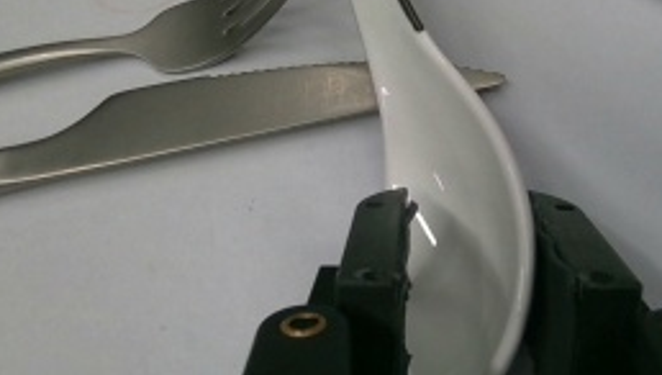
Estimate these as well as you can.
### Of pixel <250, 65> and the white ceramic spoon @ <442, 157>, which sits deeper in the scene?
Pixel <250, 65>

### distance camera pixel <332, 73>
Around 13.2 centimeters

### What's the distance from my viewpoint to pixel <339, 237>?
Around 10.8 centimeters

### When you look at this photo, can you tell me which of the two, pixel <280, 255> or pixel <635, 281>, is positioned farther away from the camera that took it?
Pixel <280, 255>

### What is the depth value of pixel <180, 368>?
Around 11.7 centimeters

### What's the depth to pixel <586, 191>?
Around 10.8 centimeters

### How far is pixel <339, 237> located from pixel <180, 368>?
Around 4.3 centimeters

